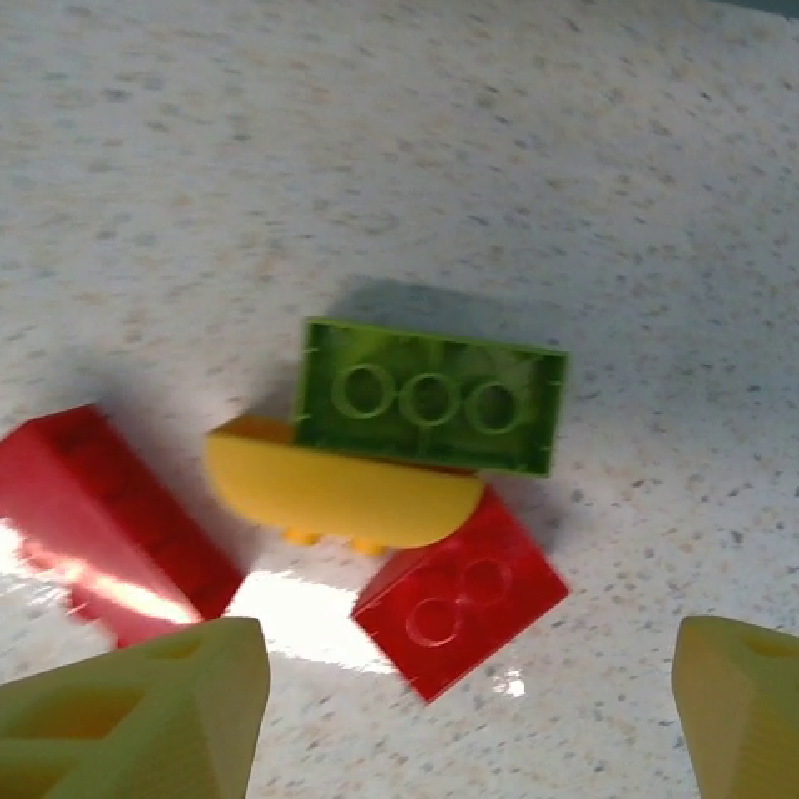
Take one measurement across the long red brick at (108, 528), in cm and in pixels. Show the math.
Real size ≈ 3.4 cm
Endpoints: (53, 578), (159, 482)
Size in the image = sqrt((159 - 53)^2 + (578 - 482)^2) = 143 px
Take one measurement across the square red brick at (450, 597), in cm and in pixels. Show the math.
Real size ≈ 4.7 cm
Endpoints: (383, 650), (530, 536)
Size in the image = sqrt((530 - 383)^2 + (650 - 536)^2) = 186 px
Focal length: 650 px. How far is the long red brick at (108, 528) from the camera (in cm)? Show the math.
Depth = focal length * real size / size in the image = 650 * 3.4 / 143 = 15.5 cm
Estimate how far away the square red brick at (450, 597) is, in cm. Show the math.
Depth = focal length * real size / size in the image = 650 * 4.7 / 186 = 16.4 cm
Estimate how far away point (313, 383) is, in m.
0.155
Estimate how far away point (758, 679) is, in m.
0.070
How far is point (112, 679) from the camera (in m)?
0.071
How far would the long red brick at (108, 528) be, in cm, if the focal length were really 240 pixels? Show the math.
Depth = focal length * real size / size in the image = 240 * 3.4 / 143 = 5.7 cm
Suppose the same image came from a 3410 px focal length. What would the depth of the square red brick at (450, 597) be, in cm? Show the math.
Depth = focal length * real size / size in the image = 3410 * 4.7 / 186 = 86.2 cm
